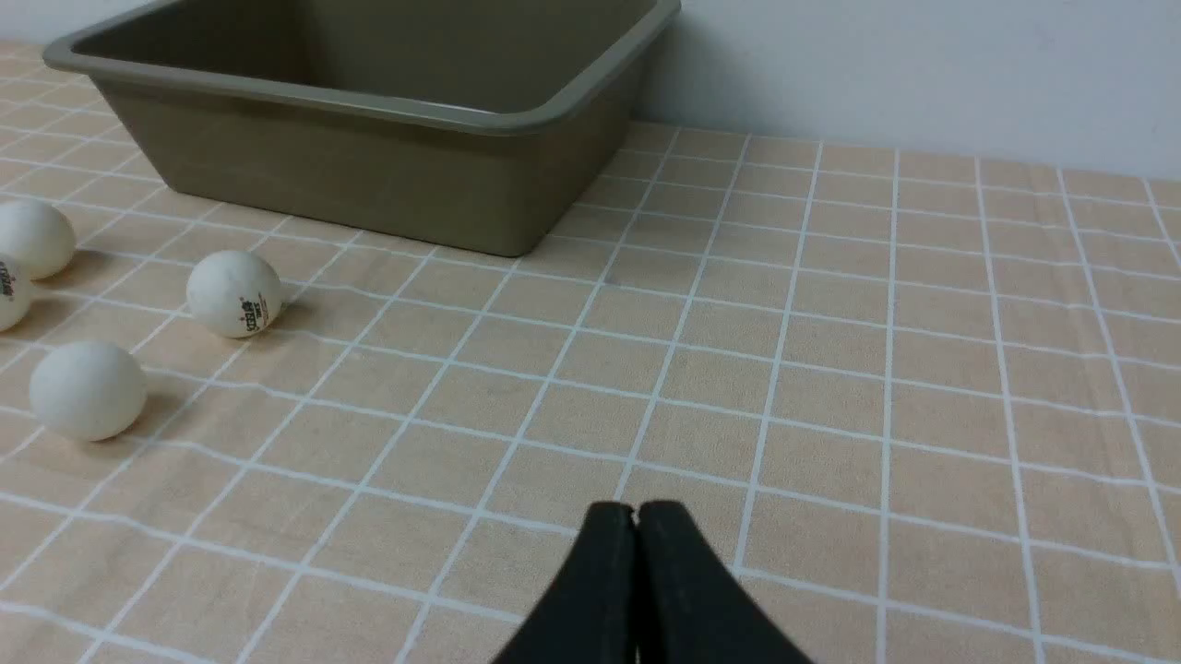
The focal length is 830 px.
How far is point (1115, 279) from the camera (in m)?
0.425
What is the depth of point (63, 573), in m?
0.289
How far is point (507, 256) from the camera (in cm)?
44.8
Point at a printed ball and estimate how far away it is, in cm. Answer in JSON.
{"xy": [39, 241], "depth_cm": 42.2}
